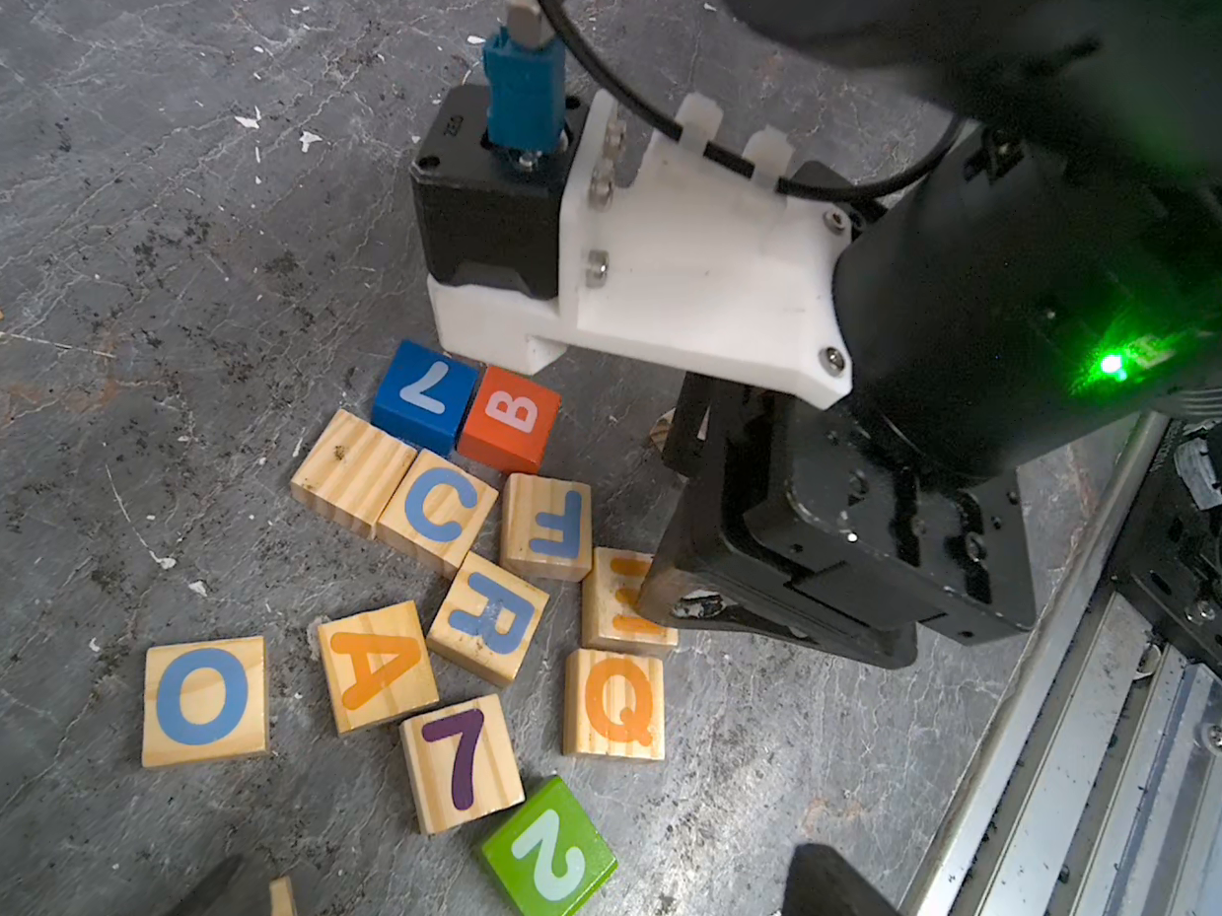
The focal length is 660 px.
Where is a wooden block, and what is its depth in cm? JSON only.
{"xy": [349, 476], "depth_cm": 21.2}
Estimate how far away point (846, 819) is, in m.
0.228
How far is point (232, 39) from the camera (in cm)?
28.8
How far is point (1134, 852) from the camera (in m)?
0.249
